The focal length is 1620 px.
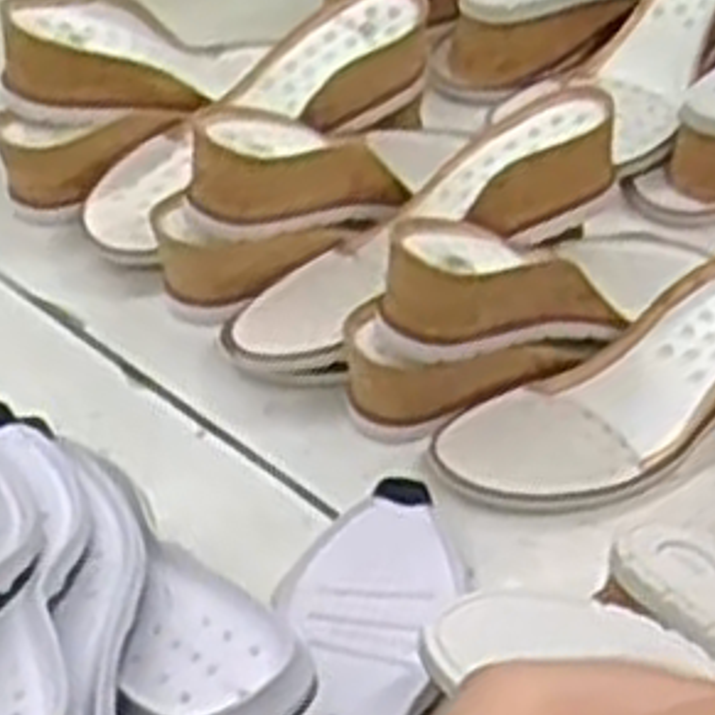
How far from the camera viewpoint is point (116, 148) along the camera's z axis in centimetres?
105.1

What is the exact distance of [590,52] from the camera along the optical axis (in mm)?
1182

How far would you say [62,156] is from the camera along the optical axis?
1.046 metres

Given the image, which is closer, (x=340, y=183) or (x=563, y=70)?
(x=340, y=183)

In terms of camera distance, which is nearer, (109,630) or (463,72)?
(109,630)

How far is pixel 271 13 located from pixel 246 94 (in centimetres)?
18.9

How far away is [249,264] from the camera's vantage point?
961mm

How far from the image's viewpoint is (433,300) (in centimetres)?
84.7

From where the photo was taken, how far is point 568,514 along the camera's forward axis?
2.771ft

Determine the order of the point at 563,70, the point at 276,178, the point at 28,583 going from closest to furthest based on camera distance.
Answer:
the point at 28,583
the point at 276,178
the point at 563,70

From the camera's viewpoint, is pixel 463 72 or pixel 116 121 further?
pixel 463 72

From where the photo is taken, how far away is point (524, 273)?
2.871 feet

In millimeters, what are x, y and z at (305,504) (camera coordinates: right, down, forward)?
(-27, 78, 865)

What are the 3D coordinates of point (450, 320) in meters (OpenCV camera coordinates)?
(0.049, -0.019, 0.855)

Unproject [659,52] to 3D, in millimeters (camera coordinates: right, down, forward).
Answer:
(209, -209, 1133)

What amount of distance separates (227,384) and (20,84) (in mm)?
248

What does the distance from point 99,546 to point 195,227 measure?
299mm

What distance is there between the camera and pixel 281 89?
1.058 m

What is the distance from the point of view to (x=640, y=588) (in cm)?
71.8

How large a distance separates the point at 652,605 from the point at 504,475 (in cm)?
18.2

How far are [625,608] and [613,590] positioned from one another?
1.5 cm

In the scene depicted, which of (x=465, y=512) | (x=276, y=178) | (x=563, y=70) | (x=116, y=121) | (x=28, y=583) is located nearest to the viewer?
(x=28, y=583)

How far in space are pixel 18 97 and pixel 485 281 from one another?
348 millimetres
